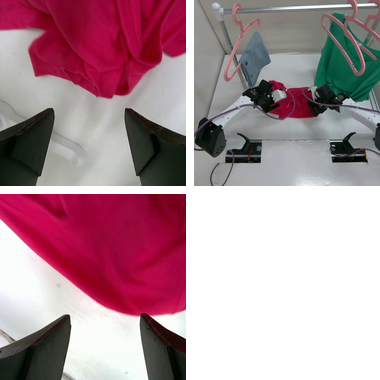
does the gripper's pointing line pass within 2 cm of the shirt at pixel (147, 243)
True or false?
Answer:
False
How far does the TCP still need to travel forward to reach the level of the shirt at pixel (147, 243) (centimeters)?
Answer:
Around 6.9 cm to go.
